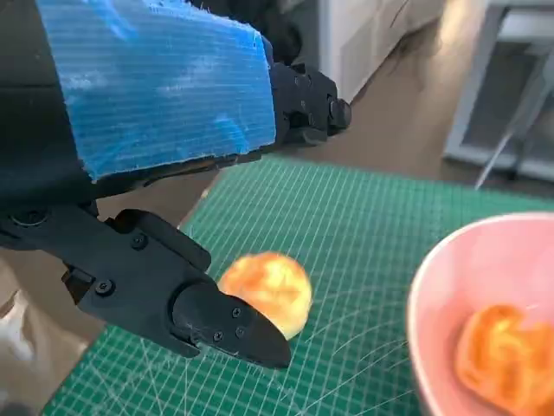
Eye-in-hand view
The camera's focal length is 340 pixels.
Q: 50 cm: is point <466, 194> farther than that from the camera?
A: no
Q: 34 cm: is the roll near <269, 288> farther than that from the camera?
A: no
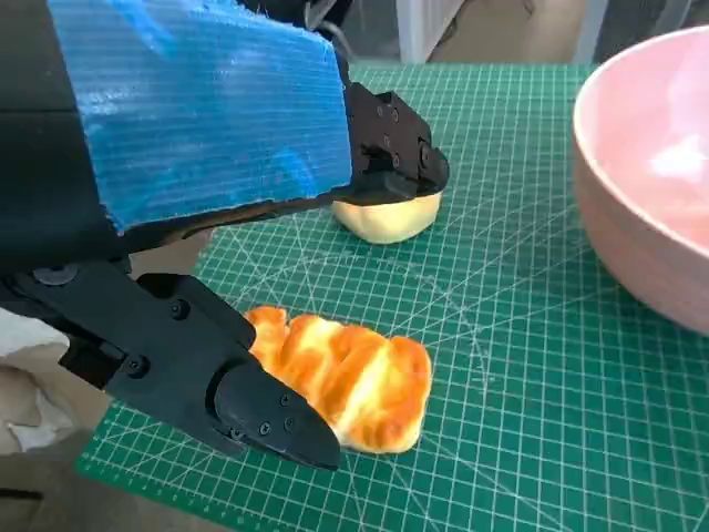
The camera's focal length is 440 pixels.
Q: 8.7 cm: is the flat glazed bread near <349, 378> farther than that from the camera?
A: yes
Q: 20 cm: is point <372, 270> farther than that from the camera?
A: yes
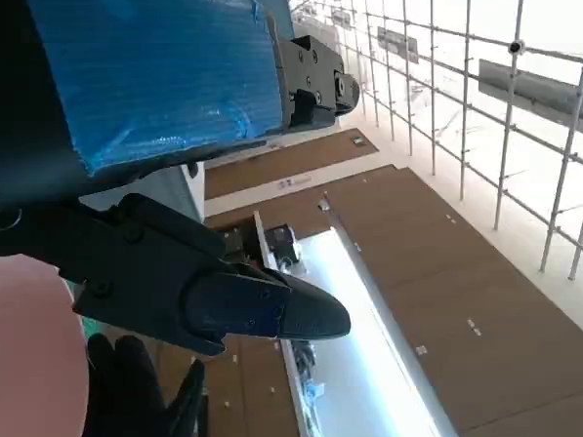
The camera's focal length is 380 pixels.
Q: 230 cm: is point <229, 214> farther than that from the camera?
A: yes
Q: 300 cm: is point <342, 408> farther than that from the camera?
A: no
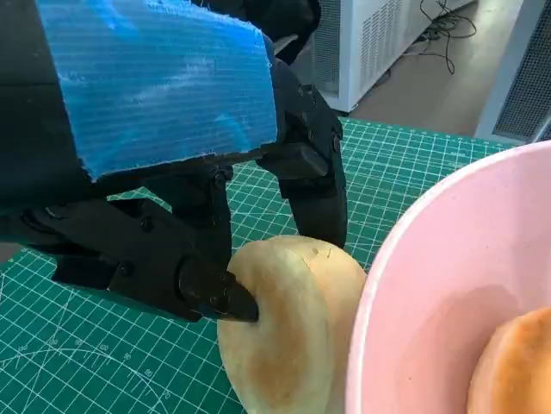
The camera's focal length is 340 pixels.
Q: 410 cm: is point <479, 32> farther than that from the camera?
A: no
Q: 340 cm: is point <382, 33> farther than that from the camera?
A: no
